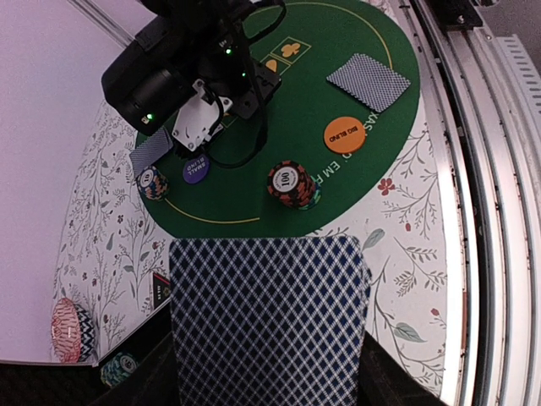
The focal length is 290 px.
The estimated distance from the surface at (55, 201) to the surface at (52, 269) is 15.2 centimeters.
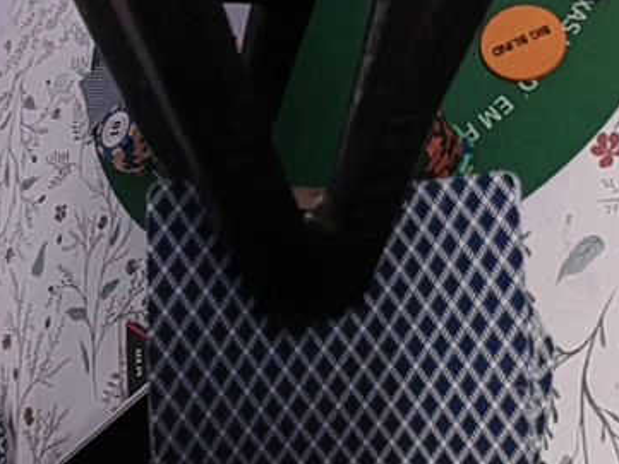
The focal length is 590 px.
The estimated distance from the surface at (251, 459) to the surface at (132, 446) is 29.8 centimeters.
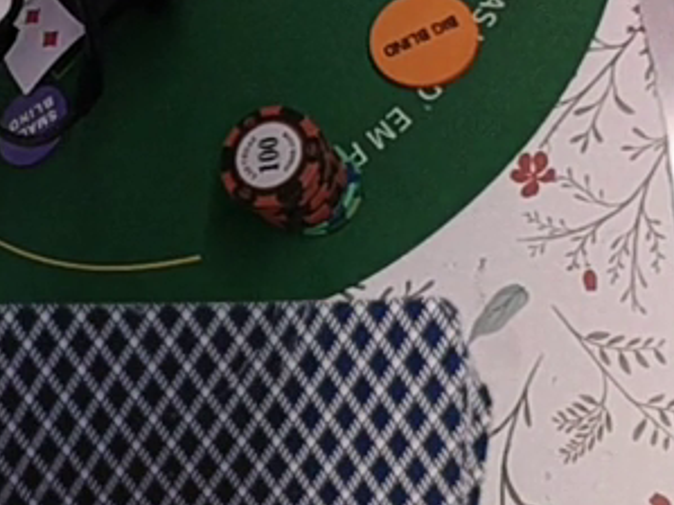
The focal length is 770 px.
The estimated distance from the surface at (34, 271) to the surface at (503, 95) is 23.5 centimeters.
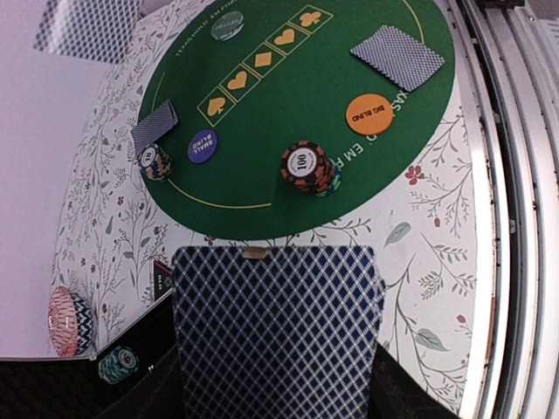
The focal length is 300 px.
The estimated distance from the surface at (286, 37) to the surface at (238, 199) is 23.3 centimeters.
